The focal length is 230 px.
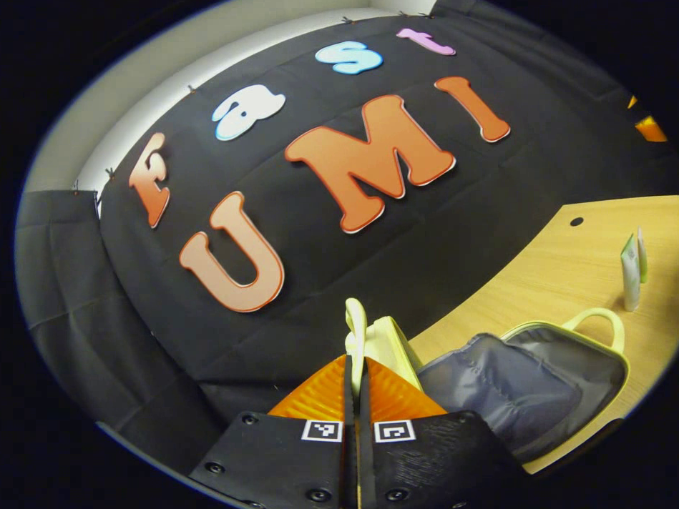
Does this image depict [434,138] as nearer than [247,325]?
Yes

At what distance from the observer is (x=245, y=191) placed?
1.907ft

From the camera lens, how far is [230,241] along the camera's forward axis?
23.60 inches

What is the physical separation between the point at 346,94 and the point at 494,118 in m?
0.50

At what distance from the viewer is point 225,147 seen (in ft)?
1.87

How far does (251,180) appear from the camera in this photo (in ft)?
1.89

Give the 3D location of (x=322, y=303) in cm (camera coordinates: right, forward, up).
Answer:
(-5.0, 63.7, -15.8)

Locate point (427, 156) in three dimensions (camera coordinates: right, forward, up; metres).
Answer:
(0.240, 0.552, 0.312)

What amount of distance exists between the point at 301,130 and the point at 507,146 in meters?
0.65

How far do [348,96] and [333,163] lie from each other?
0.888 ft

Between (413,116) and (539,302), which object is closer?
(539,302)

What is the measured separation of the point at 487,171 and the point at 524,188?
0.16 m

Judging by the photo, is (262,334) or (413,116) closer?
(413,116)

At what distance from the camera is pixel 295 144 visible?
55.3cm

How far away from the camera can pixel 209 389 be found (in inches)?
23.76

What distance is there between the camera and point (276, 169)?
1.869ft

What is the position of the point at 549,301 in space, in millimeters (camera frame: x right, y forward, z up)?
(483, 353, -122)

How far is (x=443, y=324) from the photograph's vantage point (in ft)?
2.02

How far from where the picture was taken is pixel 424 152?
55.0cm

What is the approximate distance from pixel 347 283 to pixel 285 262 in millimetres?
182

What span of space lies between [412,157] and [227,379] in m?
1.02

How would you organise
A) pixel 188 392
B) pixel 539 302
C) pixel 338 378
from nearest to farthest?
pixel 338 378 < pixel 539 302 < pixel 188 392

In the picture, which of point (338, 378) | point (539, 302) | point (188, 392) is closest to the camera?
point (338, 378)
